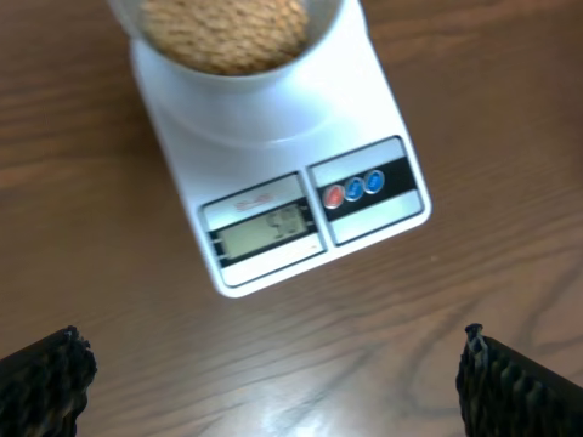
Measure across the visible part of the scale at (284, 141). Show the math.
Physical size ~ 15.3 cm
Edge pixels: (164, 153), (383, 71)
Size in pixels = sqrt((383 - 164)**2 + (153 - 71)**2) = 234 px
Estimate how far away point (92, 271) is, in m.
0.25
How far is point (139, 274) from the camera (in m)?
0.26
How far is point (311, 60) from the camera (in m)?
0.24
